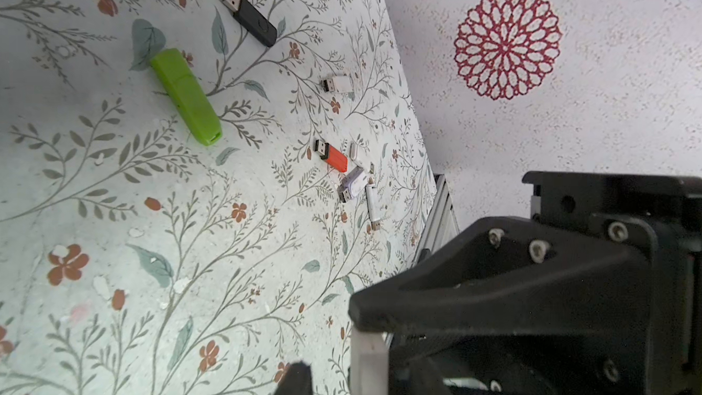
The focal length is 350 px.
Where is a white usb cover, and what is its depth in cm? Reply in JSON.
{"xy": [375, 379], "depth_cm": 10.1}
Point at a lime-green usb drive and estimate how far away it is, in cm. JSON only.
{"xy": [172, 69], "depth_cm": 22.5}
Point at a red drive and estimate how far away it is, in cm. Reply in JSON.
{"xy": [333, 156], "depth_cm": 37.6}
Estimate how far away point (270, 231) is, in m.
0.29
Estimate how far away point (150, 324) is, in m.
0.20
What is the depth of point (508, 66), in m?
0.64
